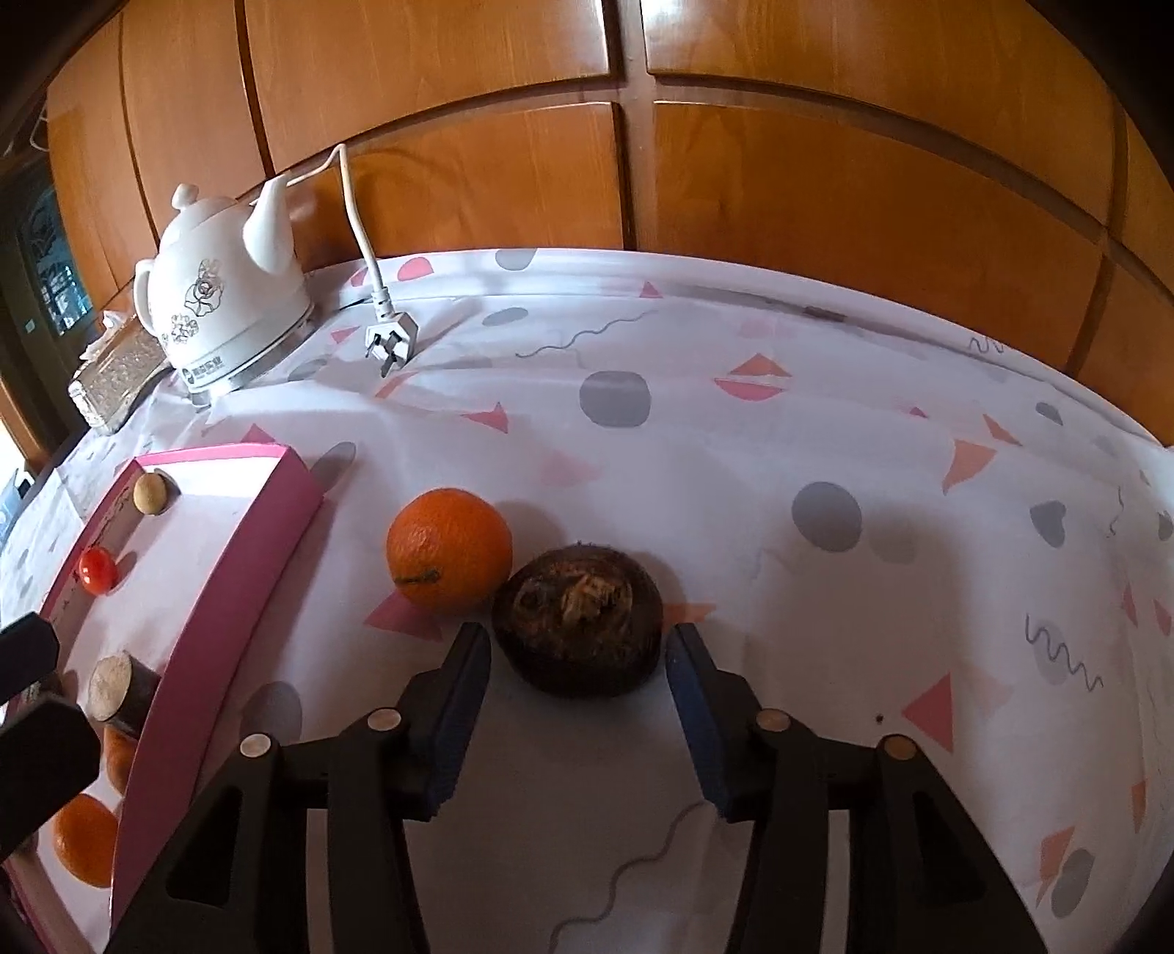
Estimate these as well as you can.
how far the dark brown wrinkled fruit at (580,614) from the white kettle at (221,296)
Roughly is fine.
Estimated: 35 cm.

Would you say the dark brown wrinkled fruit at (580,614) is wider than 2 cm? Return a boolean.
True

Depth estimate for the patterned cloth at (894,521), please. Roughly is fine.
Its depth is about 15 cm.

